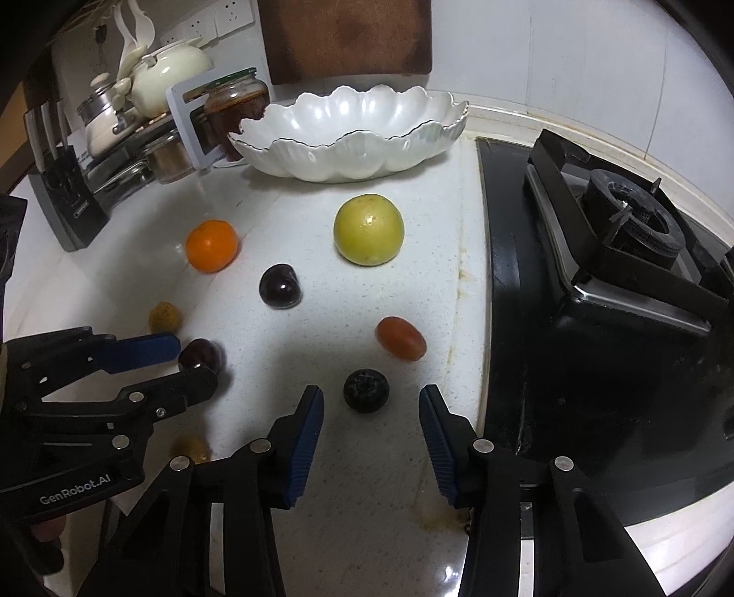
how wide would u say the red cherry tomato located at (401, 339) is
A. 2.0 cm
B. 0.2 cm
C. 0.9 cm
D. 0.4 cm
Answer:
A
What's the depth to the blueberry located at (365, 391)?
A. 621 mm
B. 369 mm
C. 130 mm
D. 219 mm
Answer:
C
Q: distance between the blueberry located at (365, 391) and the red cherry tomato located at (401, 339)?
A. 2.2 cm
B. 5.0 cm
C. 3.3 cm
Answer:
C
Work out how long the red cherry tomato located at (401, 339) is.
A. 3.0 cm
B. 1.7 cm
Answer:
A
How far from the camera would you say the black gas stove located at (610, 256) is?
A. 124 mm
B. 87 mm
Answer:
A
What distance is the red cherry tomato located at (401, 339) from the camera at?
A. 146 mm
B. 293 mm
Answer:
A
